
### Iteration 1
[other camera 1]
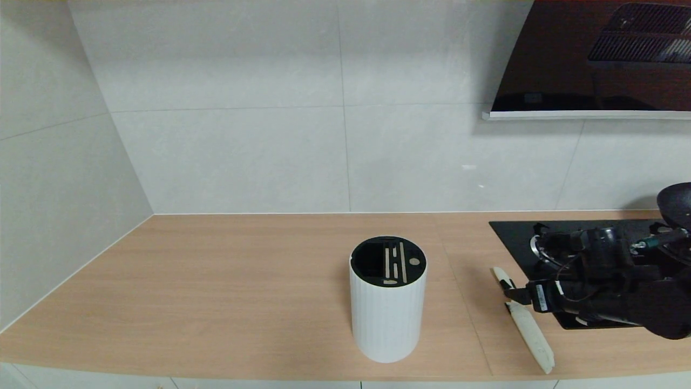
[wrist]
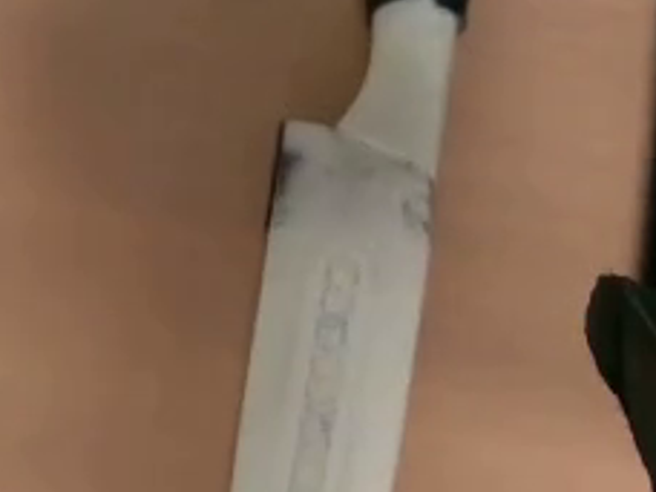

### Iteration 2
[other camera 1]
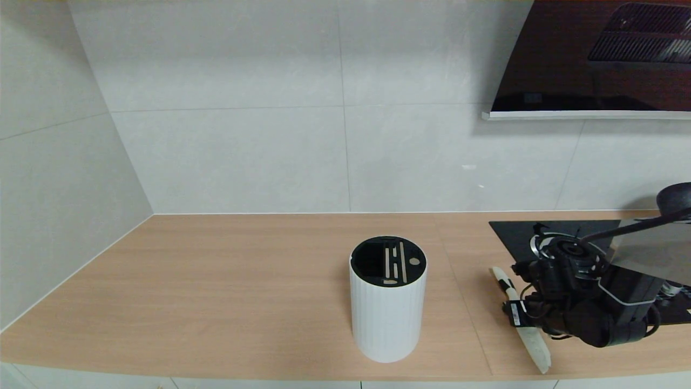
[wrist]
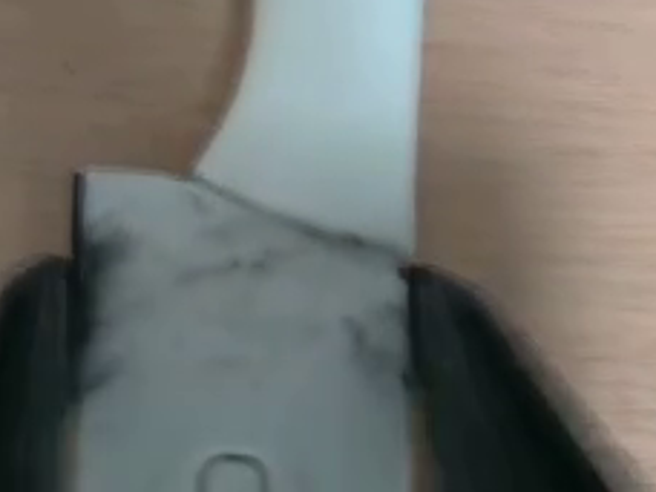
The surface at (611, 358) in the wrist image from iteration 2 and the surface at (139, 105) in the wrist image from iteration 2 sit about four inches from each other.
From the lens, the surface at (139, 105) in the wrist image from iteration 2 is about six inches away.
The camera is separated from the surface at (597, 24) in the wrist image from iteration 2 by seven inches.
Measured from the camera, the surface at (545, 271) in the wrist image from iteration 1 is twelve inches away.
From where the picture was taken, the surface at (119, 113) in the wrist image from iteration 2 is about six inches away.
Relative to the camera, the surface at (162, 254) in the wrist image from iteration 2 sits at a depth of five inches.
